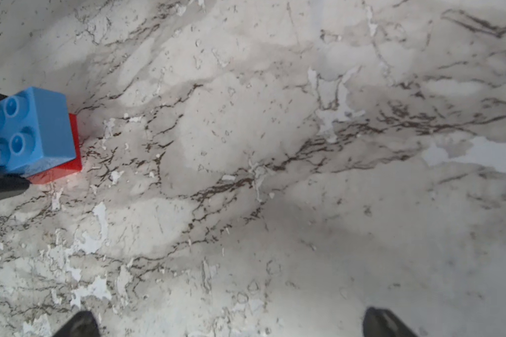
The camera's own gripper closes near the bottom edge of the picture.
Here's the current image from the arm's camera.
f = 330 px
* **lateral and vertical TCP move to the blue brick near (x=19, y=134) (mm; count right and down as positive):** -91, -26
